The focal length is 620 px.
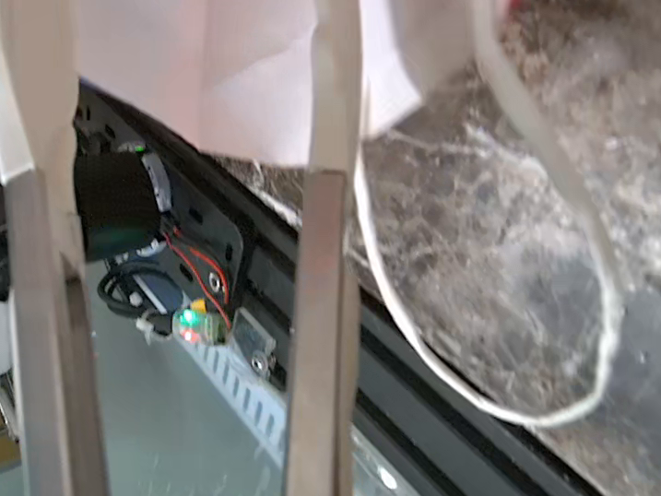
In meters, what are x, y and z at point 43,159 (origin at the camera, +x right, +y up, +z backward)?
(-0.043, 0.013, -0.087)

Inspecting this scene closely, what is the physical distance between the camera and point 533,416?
0.25 meters

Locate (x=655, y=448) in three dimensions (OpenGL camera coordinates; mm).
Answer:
(98, -59, -220)

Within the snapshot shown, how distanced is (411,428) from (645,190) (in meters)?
0.13

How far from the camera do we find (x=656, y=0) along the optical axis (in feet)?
0.64

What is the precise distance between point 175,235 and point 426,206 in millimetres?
172

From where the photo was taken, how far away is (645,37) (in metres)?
0.20

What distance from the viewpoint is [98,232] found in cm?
33.8

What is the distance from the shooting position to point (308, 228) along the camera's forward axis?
0.10 metres

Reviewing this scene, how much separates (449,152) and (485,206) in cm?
2.3

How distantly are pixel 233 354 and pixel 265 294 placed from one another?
0.166 feet

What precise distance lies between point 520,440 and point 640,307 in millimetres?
67

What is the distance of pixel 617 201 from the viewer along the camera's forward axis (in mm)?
213

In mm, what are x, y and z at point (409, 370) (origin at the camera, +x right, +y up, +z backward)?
(31, -50, -284)

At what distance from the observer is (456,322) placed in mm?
262

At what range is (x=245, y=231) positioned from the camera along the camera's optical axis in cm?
33.5

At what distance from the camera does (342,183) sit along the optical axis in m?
0.11
